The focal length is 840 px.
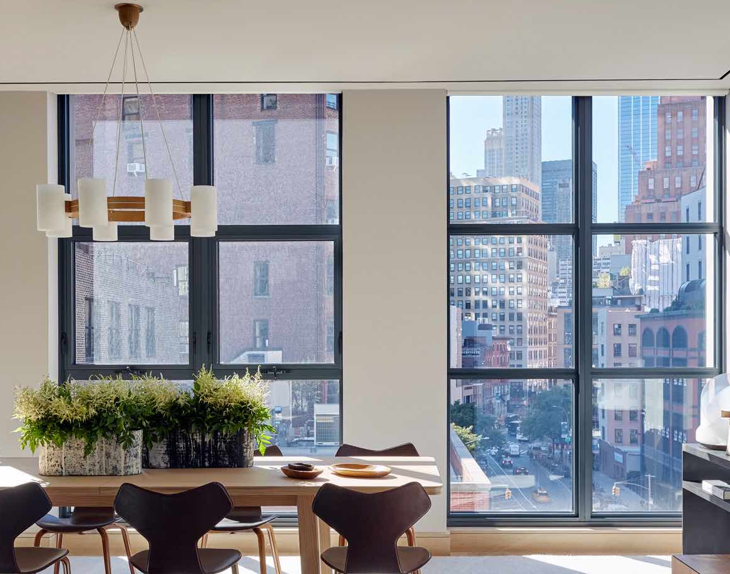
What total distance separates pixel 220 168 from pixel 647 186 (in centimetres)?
303

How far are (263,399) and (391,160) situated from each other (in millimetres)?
2192

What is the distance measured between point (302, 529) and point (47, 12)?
2.86 metres

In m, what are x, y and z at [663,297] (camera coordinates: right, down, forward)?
(2.09, 0.08, 6.21)

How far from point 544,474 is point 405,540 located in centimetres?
117

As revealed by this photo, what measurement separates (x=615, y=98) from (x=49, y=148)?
4.00 metres

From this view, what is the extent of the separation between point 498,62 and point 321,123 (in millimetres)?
1348

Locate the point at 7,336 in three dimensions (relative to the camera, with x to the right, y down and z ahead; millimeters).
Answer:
(-2454, 337, 5494)

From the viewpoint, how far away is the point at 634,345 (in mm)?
6186

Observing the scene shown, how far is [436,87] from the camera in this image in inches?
227

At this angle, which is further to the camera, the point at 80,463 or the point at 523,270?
the point at 523,270

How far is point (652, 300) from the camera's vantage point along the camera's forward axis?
6.21 m

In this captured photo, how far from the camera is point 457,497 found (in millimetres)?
5972

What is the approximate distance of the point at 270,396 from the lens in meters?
5.90

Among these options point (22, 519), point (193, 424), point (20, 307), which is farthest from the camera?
point (20, 307)

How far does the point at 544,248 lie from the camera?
20.2ft

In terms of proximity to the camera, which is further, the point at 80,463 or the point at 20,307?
the point at 20,307

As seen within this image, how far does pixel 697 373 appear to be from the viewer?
6.16m

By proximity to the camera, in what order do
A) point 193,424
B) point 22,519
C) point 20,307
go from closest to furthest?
point 22,519 < point 193,424 < point 20,307

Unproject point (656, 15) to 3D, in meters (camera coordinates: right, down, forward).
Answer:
(1.48, -1.39, 4.56)

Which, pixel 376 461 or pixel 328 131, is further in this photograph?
pixel 328 131

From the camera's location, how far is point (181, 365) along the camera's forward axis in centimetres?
582

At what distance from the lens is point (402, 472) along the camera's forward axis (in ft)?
13.8
